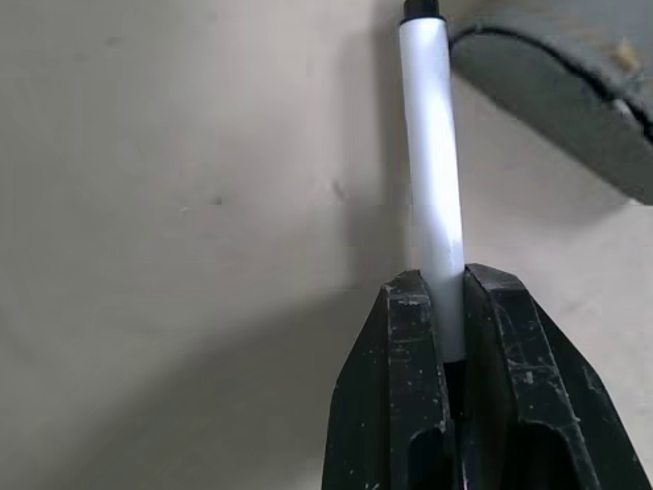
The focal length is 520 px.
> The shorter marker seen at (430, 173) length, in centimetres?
Roughly 6.4 centimetres at its longest.
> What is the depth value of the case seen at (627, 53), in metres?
I'd estimate 0.090 metres.
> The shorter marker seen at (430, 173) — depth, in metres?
0.097 metres or so.
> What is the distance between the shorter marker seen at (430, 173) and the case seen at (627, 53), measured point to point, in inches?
My estimate is 1.6 inches.
